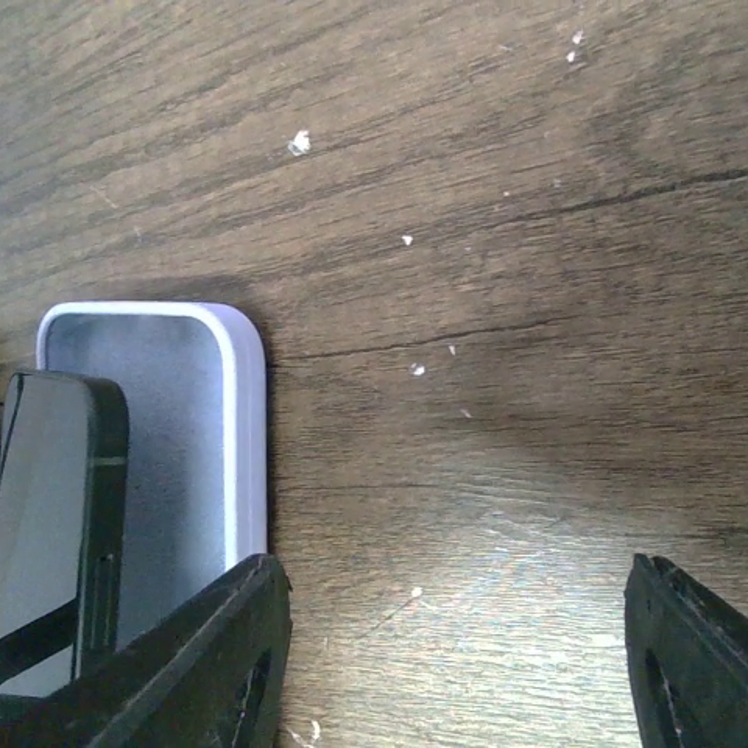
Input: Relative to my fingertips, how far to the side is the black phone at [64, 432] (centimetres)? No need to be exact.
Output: Left: 9 cm.
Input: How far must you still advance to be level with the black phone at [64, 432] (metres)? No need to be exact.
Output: Roughly 0.04 m.
